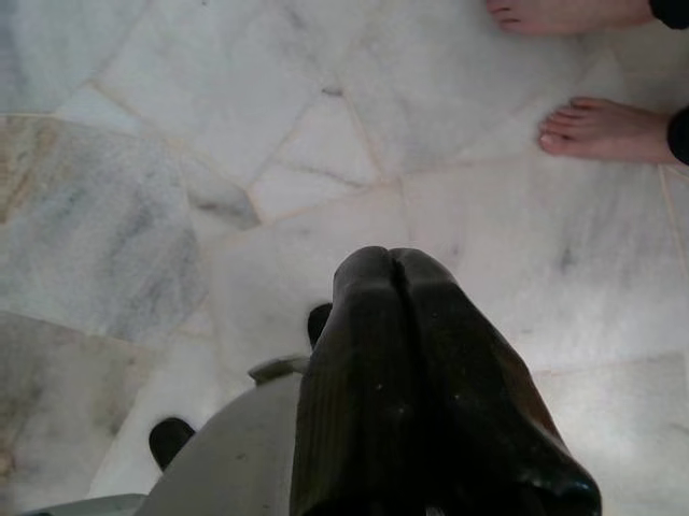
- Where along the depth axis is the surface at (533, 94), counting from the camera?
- 62.7 cm
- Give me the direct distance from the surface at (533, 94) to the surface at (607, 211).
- 20.0 cm
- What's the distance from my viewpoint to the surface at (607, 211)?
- 62.4 cm
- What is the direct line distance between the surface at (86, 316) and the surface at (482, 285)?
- 59.0 cm
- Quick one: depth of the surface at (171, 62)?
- 66.2 cm
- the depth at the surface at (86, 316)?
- 65.1 cm
